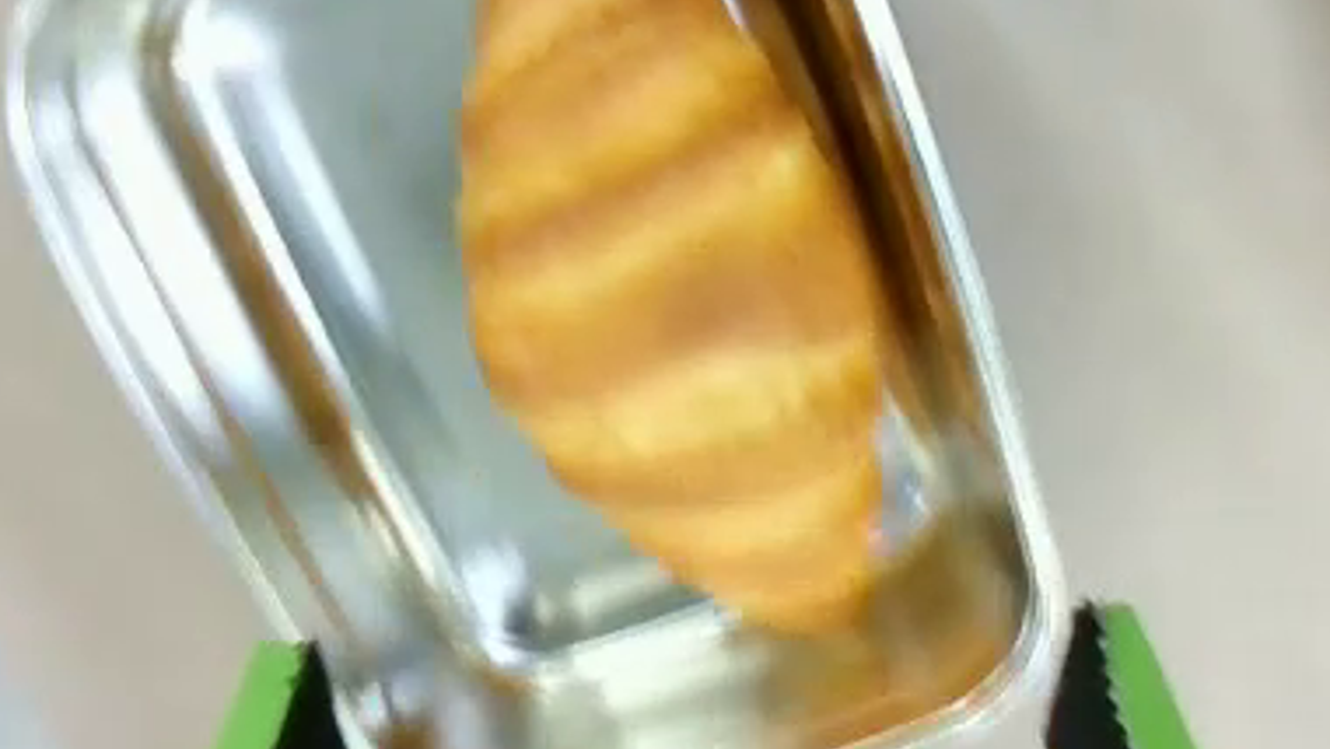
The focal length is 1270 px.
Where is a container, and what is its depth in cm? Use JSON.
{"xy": [239, 61], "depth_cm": 22.5}
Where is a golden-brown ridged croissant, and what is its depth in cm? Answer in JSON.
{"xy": [677, 306], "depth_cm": 18.5}
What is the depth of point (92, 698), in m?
0.279
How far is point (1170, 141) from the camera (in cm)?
23.3
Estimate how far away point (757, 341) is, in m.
0.186
